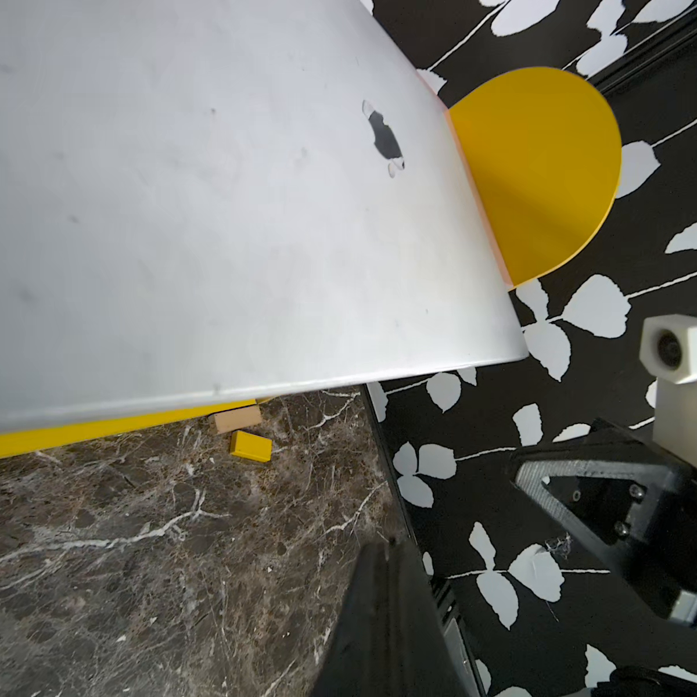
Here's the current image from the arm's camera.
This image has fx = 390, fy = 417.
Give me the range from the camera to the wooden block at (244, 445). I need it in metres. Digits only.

0.541

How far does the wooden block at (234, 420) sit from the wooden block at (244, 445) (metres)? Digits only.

0.035

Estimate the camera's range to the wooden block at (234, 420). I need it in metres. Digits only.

0.540

